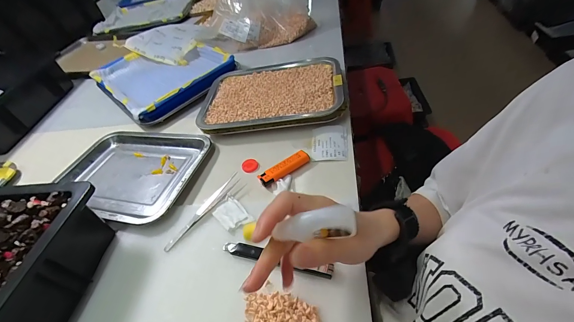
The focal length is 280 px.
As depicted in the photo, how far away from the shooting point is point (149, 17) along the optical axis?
1.058m

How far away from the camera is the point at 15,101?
2.003ft

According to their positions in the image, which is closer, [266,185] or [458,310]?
[458,310]

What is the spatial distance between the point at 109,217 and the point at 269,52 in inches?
20.92

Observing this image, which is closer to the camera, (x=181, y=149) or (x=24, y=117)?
(x=181, y=149)

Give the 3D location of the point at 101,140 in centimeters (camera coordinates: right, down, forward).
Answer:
(-35.8, -4.0, 53.4)

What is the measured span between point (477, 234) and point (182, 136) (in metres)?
0.452

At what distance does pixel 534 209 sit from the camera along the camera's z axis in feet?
0.606

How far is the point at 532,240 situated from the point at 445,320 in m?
0.081

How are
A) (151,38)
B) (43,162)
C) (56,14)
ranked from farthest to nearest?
(56,14), (151,38), (43,162)

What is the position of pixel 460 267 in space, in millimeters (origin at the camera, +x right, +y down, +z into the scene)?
(128, 79, 205)

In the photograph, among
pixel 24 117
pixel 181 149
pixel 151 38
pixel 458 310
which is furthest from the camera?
pixel 151 38

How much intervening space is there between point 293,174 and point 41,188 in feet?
1.055

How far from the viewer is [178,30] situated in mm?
770

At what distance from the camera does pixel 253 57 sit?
73.6 centimetres

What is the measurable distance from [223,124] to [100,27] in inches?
34.60

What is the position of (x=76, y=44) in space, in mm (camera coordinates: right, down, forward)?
(-709, -393, 934)

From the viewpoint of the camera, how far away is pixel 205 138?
1.594ft

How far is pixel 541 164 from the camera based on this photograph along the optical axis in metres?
0.192

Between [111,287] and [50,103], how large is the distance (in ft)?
1.968

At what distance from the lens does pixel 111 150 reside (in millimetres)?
522

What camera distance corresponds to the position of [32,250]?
306 millimetres
